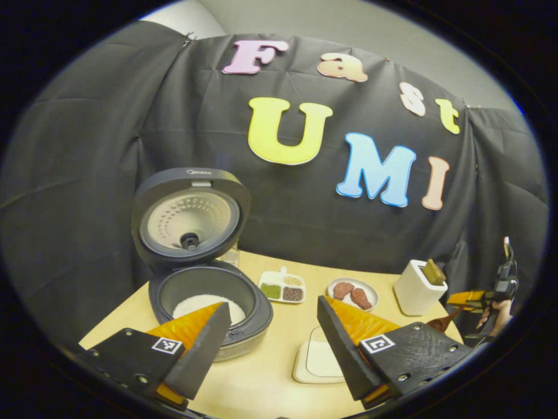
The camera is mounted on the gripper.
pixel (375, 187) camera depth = 54.0 cm
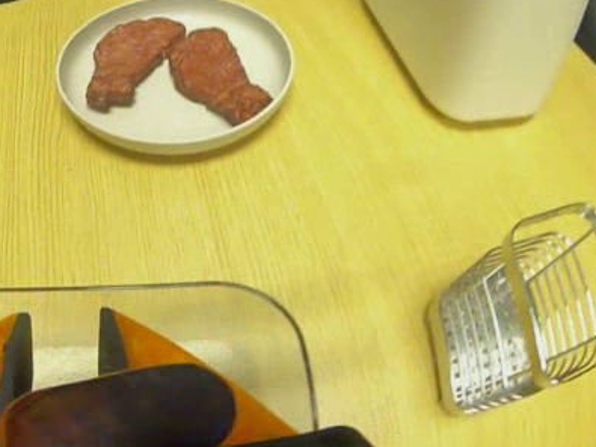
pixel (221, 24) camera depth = 41.0 cm
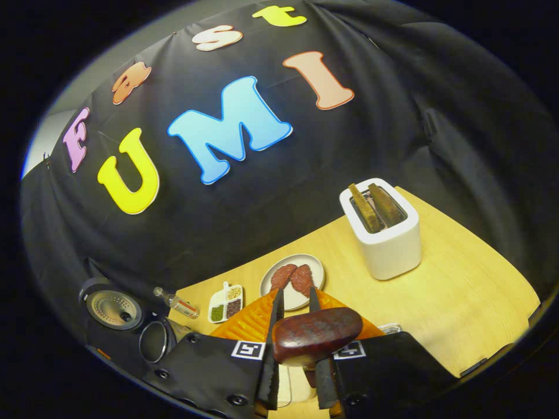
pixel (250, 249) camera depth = 69.7 cm
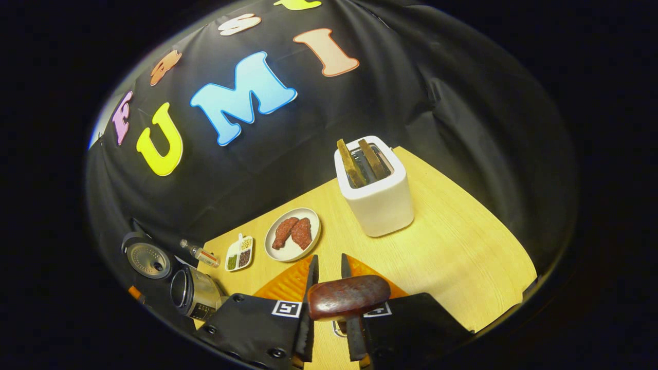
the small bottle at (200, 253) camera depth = 44.1 cm
